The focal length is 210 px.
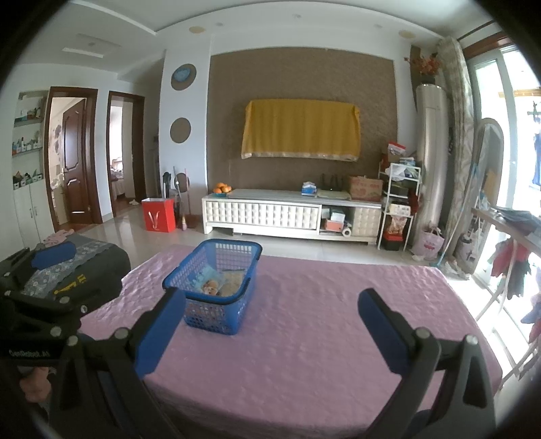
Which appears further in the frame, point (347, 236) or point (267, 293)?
point (347, 236)

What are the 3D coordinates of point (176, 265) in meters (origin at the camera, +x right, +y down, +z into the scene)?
(-0.339, 0.127, 0.674)

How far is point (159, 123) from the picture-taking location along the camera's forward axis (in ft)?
6.645

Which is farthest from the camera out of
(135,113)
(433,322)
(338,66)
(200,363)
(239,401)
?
(135,113)

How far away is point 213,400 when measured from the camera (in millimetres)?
256

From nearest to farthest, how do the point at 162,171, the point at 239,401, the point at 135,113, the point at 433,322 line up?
the point at 239,401, the point at 433,322, the point at 162,171, the point at 135,113

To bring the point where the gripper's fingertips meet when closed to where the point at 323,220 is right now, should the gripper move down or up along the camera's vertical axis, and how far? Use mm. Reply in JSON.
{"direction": "up", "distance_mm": 120}

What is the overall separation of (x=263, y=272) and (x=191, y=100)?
2.209m

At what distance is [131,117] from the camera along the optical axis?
275.4cm

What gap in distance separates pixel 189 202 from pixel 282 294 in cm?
208.0

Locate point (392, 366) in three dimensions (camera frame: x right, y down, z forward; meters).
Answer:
(0.054, 0.062, 0.066)

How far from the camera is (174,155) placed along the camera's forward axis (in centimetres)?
214.2

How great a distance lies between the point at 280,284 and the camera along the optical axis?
600mm

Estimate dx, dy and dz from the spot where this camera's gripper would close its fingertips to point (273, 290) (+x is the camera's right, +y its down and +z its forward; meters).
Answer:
(0.004, 0.138, 0.445)

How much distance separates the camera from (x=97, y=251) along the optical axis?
723mm

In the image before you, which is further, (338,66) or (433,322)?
(338,66)

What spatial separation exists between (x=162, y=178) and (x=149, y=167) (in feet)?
4.170

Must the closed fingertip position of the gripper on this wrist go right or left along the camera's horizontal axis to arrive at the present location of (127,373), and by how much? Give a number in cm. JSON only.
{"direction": "left", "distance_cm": 5.3}

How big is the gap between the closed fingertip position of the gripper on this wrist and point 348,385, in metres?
0.330

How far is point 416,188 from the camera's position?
151.8 cm

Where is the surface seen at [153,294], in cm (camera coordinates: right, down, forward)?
(-35.0, 19.1, 51.5)

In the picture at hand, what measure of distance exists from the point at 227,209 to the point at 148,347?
1.928m

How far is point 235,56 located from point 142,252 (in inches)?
90.16

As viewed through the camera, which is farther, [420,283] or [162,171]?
[162,171]

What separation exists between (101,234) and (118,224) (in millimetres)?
357

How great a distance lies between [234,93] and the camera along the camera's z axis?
72.57 inches

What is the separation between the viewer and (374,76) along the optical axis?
1.523 m
